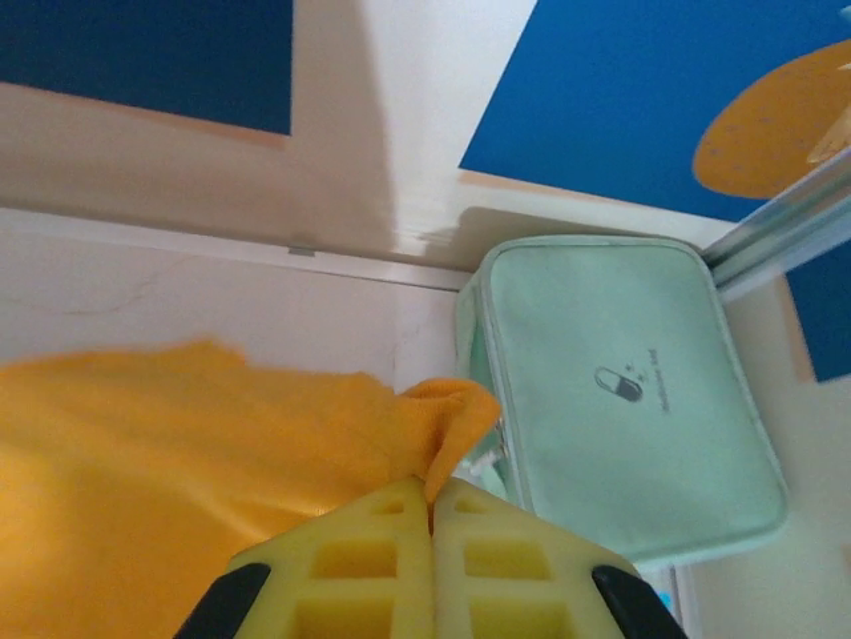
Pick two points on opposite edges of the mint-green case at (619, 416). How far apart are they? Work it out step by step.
Real span ≈ 24.9 cm
Edge pixels: (595, 238), (639, 561)
Apparent span = √((639 - 595)² + (561 - 238)²) = 326 px
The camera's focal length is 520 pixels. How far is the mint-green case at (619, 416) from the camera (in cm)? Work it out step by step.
Distance = focal length × real span / apparent span = 520 × 24.9 / 326 = 39.7 cm
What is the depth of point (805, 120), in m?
0.333
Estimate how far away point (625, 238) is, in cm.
45.1
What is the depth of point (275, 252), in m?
0.468
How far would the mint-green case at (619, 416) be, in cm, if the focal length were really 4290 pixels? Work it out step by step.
Distance = focal length × real span / apparent span = 4290 × 24.9 / 326 = 327.7 cm
